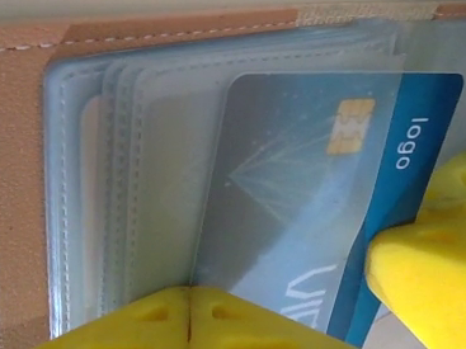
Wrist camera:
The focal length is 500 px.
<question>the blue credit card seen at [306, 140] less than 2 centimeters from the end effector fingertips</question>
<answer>No.</answer>
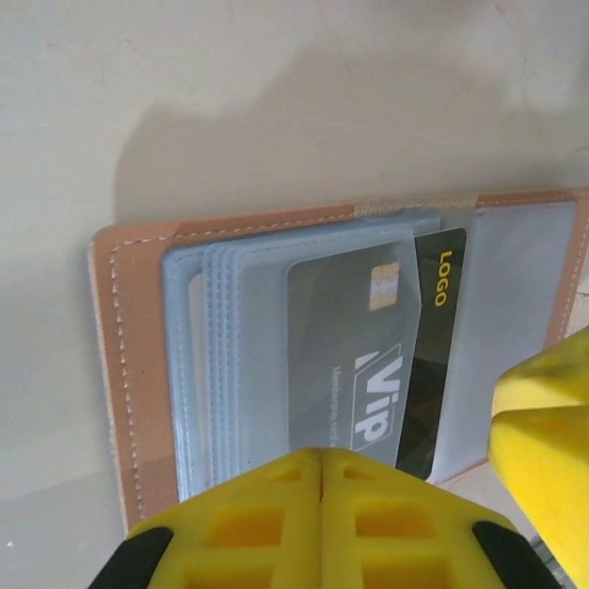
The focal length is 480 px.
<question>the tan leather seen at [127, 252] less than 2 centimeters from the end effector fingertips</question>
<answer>No.</answer>
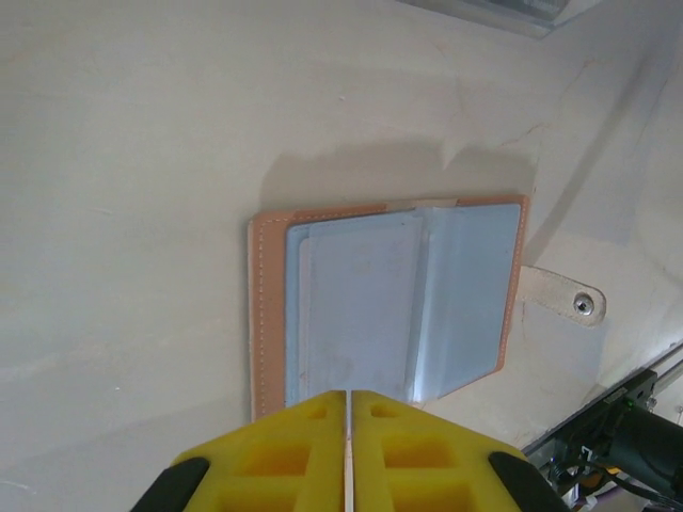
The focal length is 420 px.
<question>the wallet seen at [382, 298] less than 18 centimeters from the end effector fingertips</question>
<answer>Yes.</answer>
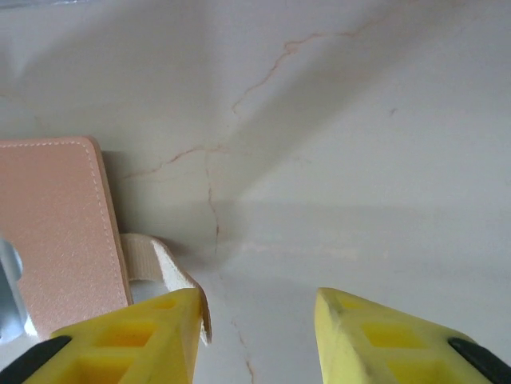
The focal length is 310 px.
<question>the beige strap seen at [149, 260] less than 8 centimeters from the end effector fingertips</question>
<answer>Yes.</answer>
